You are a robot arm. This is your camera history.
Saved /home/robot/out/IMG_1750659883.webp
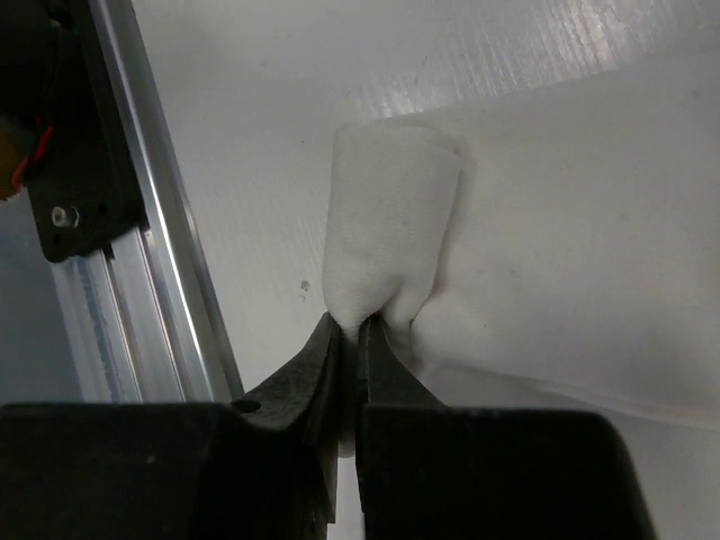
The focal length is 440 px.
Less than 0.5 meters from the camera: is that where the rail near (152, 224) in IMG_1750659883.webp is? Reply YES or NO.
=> YES
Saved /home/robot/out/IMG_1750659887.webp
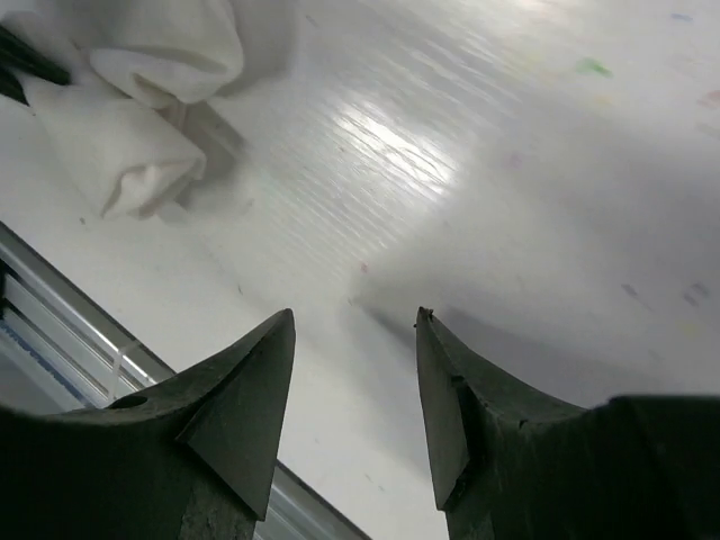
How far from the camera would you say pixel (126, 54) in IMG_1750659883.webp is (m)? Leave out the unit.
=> 0.209
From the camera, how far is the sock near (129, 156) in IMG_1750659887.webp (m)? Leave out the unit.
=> 0.153
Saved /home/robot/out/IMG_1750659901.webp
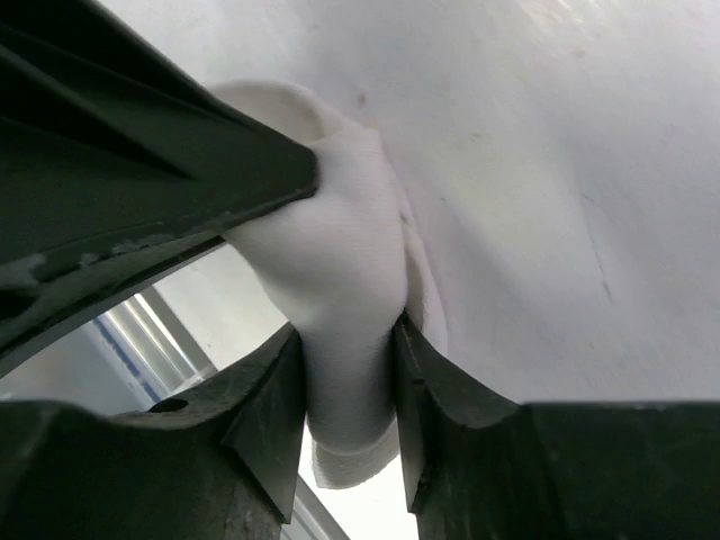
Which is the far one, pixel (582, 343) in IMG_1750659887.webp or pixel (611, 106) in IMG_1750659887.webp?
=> pixel (582, 343) in IMG_1750659887.webp
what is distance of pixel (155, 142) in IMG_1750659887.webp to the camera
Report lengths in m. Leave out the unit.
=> 0.156
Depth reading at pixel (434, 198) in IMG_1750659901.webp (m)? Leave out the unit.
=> 0.122
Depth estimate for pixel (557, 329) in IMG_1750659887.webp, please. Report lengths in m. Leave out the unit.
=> 0.143
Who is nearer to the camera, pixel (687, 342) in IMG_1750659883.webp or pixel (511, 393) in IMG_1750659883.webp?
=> pixel (687, 342) in IMG_1750659883.webp
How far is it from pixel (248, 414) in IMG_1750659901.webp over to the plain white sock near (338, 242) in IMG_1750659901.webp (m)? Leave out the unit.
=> 0.050
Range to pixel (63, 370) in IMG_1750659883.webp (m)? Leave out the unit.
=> 0.236
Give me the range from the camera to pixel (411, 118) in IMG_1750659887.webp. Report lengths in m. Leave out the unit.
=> 0.142
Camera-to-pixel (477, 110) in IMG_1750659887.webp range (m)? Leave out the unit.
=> 0.133
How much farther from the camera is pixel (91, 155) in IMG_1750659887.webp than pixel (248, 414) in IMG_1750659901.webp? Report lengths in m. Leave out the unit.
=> 0.080
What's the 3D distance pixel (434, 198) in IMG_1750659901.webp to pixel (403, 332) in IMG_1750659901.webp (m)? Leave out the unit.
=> 0.038
